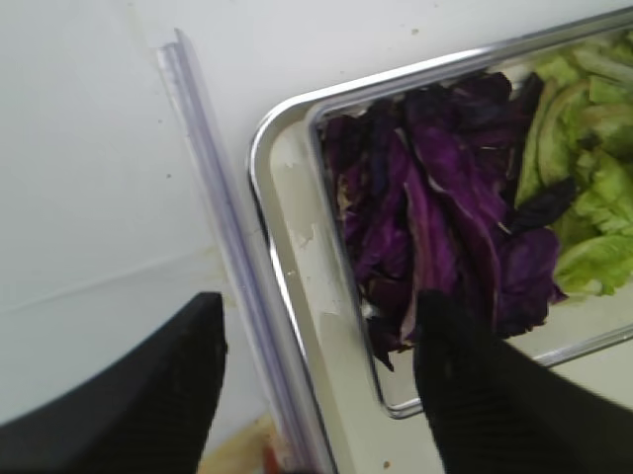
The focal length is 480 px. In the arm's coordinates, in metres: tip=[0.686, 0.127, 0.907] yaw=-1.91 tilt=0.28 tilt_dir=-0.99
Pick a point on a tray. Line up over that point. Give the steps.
Tray: pixel (311, 264)
Spot straight below the gripper: (276, 237)
Offset right in the image ≈ 0.016 m
Offset up in the image ≈ -0.013 m
Image right, in the arm's axes = (cos(yaw), sin(yaw)) = (cos(-1.91), sin(-1.91)) = (-0.333, -0.943)
Image up, in the arm's axes = (-sin(yaw), cos(yaw)) = (0.943, -0.333)
Move = offset right × image right + offset up × image up = 0.016 × (-0.333, -0.943) + (-0.013) × (0.943, -0.333) = (-0.018, -0.011) m
Target = tip + move = (0.686, 0.127) + (-0.018, -0.011) = (0.668, 0.116) m
Length of the move = √((-0.018)² + (-0.011)²) = 0.021 m
Lined up to begin with (within 0.02 m)? 0.021 ≥ 0.02, so no
